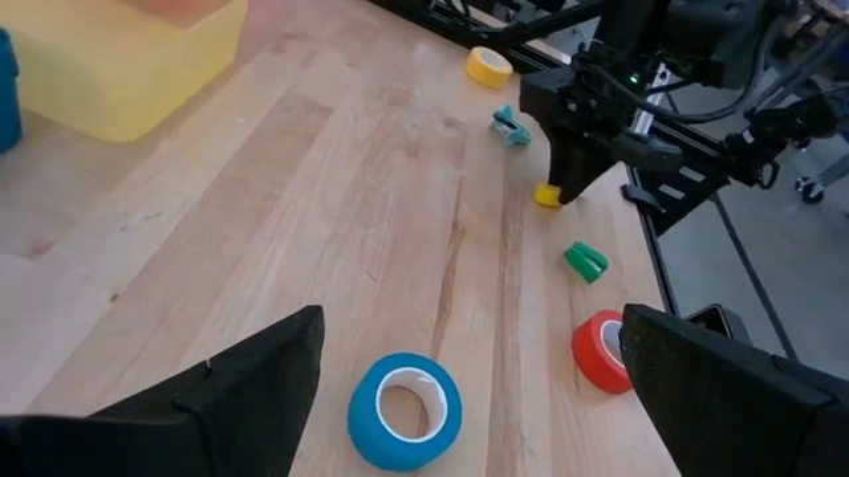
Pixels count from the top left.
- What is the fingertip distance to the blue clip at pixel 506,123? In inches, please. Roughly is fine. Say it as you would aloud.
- seventeen inches
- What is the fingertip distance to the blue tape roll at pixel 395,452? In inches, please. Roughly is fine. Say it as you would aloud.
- six inches
